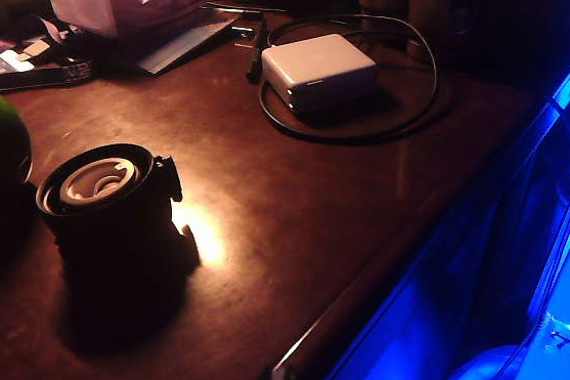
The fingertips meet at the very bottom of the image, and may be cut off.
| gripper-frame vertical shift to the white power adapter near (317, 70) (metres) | down by 0.031 |
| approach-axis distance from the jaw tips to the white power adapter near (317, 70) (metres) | 0.310 |
